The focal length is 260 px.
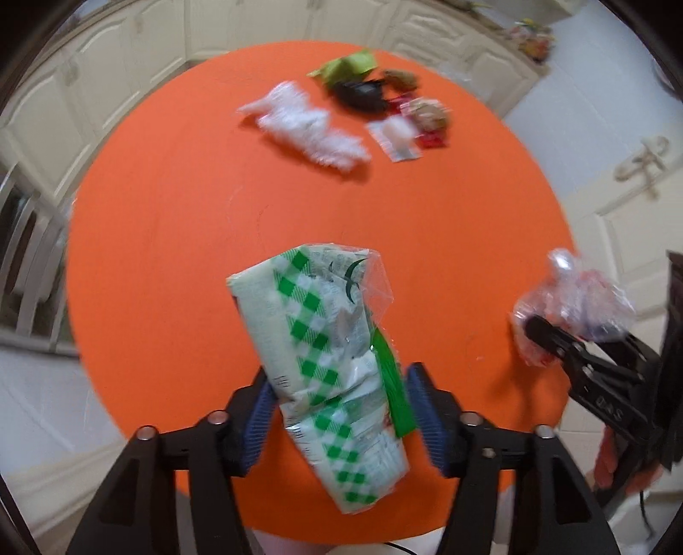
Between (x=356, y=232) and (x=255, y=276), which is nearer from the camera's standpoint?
(x=255, y=276)

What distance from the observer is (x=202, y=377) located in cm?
14.3

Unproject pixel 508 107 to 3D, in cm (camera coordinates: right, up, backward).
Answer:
(97.4, 111.8, -101.5)

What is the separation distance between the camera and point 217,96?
0.203 meters

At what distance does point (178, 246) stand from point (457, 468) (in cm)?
19.9

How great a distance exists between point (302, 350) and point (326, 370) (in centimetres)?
1.4

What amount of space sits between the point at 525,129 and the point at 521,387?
1.406m

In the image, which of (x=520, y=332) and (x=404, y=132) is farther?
(x=404, y=132)

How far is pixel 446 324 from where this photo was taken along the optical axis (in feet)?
0.633

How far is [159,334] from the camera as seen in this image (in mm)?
142

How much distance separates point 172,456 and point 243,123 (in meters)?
0.259

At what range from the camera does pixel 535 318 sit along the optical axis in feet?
0.525

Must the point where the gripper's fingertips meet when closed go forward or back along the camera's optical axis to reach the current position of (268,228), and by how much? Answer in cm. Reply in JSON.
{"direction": "forward", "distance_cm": 4.8}

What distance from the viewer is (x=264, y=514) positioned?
5.00 inches

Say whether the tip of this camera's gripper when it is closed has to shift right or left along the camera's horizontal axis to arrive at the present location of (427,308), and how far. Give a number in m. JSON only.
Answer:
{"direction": "right", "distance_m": 0.064}

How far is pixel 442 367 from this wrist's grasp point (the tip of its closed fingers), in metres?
0.093

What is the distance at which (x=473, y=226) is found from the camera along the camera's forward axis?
228 millimetres

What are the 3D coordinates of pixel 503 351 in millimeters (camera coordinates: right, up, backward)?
(143, -47, -201)

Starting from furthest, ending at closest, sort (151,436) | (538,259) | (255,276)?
(538,259)
(255,276)
(151,436)

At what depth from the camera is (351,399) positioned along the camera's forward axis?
11.3 cm

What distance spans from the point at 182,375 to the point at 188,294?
0.053 metres

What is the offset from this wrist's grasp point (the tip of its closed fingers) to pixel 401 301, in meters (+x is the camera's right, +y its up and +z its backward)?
(0.043, 0.033, -0.058)

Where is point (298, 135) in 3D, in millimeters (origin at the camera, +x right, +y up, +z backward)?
(-35, 131, -183)

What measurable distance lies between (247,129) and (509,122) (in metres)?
1.578

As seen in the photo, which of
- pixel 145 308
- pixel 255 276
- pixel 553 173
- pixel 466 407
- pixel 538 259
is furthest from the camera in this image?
pixel 553 173

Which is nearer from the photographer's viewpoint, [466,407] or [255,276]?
[255,276]

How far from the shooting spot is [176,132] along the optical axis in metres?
0.182
